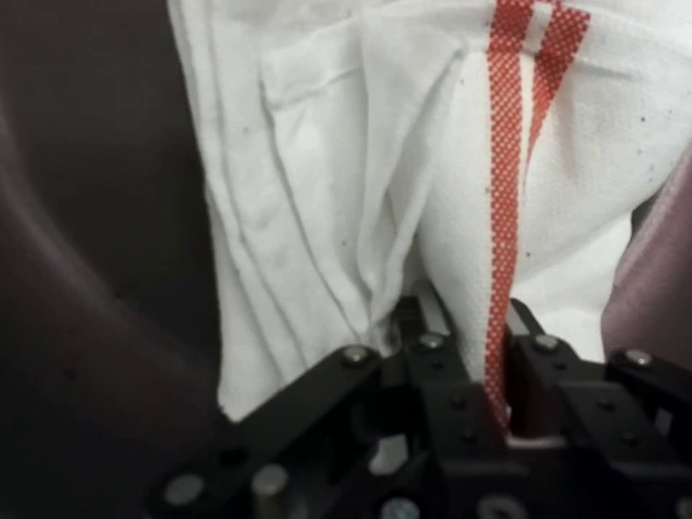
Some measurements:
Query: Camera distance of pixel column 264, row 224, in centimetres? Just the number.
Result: 15.2
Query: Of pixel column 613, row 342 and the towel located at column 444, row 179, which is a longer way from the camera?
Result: pixel column 613, row 342
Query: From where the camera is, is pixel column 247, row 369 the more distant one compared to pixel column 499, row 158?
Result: yes
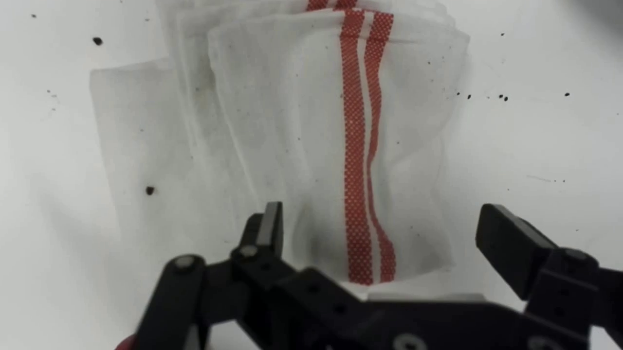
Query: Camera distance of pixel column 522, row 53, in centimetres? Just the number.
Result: 23.2
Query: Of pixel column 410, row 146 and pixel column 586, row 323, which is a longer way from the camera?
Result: pixel column 410, row 146
